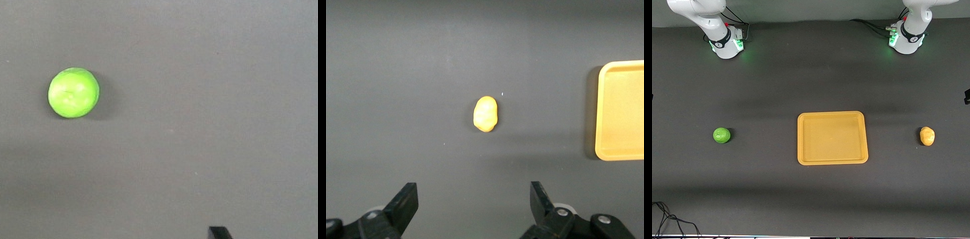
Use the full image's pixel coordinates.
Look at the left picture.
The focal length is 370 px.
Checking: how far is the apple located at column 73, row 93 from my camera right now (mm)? Roughly 519 mm
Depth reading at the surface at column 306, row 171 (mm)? Roughly 665 mm
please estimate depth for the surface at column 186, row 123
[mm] Roughly 623 mm
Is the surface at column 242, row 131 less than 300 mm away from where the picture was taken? No
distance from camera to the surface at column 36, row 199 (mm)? Roughly 623 mm
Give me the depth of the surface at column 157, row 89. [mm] Roughly 605 mm
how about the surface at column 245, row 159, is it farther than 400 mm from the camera Yes
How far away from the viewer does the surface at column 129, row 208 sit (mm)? Roughly 644 mm
